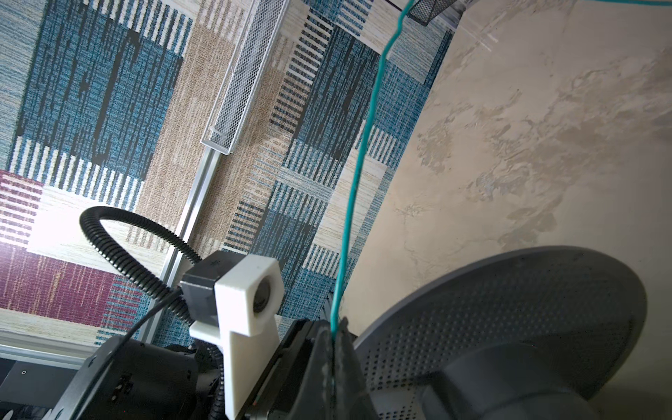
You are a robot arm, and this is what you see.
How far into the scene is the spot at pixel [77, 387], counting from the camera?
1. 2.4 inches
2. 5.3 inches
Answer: 2
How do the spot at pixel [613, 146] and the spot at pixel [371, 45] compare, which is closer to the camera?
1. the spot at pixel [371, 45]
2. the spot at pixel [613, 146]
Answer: 2
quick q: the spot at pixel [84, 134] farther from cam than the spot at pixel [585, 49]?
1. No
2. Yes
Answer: 2
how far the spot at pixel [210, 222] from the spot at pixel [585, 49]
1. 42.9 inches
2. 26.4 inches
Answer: 2
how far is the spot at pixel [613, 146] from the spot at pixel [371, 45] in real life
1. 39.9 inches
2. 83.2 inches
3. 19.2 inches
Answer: 3
